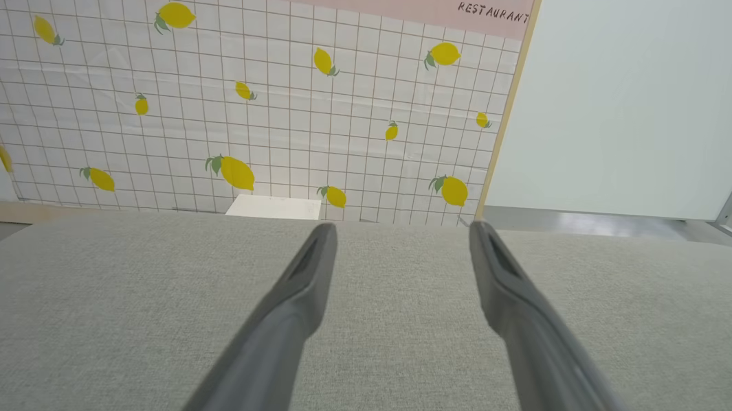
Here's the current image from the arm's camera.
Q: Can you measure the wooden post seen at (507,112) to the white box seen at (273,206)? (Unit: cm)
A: About 65 cm
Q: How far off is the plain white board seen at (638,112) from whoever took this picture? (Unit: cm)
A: About 101 cm
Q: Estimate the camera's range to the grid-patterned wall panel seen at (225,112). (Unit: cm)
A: About 82 cm
